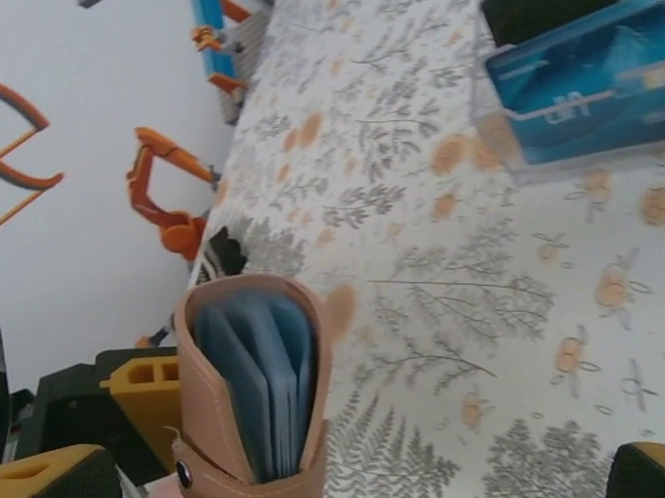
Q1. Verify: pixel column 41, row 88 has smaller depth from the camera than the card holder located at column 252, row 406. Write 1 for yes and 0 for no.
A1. 0

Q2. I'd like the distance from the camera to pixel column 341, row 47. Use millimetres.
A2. The depth is 546mm.

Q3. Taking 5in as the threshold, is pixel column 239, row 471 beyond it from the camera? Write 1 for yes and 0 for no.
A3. 1

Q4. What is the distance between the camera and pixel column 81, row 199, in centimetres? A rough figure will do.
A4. Roughly 73cm.

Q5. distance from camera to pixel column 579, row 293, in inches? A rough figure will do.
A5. 10in from the camera.

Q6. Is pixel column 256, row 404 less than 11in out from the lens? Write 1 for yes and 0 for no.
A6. 1

